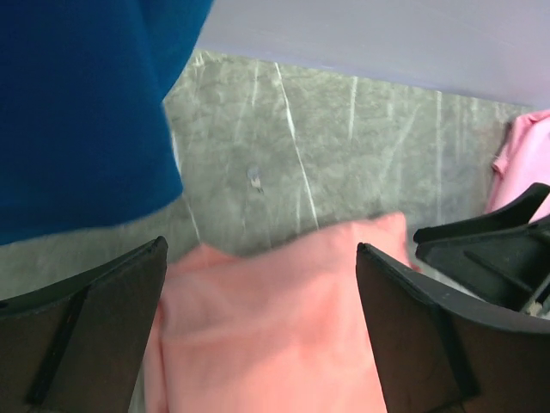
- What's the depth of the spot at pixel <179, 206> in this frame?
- 8.3 inches
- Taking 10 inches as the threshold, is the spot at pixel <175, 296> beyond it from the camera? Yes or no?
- No
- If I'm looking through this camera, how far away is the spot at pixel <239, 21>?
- 8.2 inches
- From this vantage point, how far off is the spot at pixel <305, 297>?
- 8.8 inches
